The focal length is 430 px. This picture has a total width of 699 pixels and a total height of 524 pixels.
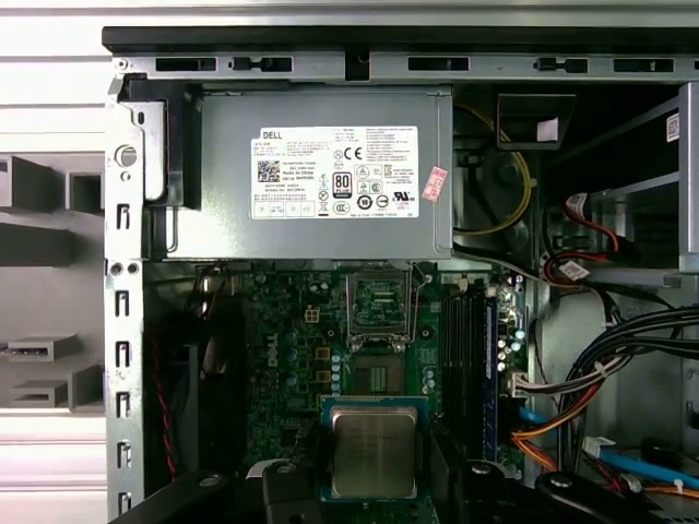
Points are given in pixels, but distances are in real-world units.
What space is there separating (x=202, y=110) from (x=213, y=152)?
0.020 metres

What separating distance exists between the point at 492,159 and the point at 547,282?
0.108 m

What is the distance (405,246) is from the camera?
201 mm

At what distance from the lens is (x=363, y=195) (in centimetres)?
20.0

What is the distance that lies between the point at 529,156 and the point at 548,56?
16.8cm

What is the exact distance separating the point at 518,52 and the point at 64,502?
1.507ft

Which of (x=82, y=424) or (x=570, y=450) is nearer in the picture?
(x=570, y=450)

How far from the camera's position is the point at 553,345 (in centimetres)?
35.3

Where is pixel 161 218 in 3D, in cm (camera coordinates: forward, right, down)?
(19.7, -8.7, -2.2)

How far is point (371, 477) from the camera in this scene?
0.487 ft

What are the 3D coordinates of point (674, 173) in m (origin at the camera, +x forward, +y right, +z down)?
(0.209, 0.159, -0.046)

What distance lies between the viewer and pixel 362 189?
0.657 ft

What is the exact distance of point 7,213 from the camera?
1.147 feet

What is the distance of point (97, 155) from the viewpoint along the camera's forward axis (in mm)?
356

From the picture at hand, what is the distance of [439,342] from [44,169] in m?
0.345

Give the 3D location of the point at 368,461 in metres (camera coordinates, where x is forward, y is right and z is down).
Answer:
(0.149, 0.006, 0.067)

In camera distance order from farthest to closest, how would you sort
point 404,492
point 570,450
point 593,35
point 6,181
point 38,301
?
point 38,301 > point 6,181 > point 570,450 > point 593,35 > point 404,492

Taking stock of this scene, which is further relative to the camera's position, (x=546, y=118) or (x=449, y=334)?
(x=449, y=334)

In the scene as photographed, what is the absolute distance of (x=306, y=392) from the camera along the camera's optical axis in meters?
0.343

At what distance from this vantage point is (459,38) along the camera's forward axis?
18.5cm

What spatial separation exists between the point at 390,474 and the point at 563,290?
0.265 metres

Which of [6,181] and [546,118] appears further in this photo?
[6,181]

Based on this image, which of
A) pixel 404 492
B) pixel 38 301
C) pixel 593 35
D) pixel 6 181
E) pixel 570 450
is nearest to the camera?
pixel 404 492
